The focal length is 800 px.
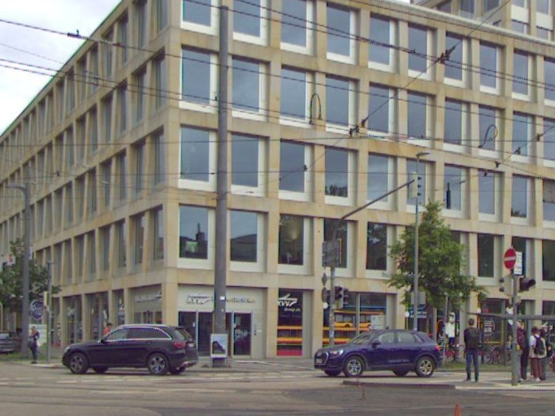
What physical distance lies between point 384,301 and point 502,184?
11.1 meters

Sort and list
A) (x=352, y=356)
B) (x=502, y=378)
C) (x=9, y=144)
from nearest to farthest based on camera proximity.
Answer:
1. (x=502, y=378)
2. (x=352, y=356)
3. (x=9, y=144)

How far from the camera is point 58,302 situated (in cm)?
5463

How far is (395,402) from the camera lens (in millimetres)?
15403

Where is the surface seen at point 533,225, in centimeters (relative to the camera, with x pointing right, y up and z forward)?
(1600, -109, 5079)

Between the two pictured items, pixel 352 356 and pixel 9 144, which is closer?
pixel 352 356

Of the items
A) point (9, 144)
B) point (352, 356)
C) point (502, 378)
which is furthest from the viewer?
point (9, 144)

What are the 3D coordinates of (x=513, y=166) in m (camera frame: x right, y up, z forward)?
(14.54, 2.35, 50.44)

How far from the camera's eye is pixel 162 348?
84.3ft

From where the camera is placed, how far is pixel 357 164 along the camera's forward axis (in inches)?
1752

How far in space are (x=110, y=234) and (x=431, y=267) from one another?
1886cm

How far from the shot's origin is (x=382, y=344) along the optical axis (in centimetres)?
2609

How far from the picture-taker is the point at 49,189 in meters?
58.0

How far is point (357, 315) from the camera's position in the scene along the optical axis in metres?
43.8

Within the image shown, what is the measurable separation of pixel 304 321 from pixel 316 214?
5500 mm

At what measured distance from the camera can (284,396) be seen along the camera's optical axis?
16378 mm

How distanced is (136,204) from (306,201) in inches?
350

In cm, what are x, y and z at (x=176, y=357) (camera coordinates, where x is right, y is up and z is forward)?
(-331, -467, 2569)

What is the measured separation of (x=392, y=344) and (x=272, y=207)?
16261mm

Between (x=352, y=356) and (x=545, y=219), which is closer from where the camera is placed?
(x=352, y=356)

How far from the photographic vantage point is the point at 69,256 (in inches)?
2079

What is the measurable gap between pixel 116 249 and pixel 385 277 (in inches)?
602

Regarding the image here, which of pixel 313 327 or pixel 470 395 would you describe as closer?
pixel 470 395
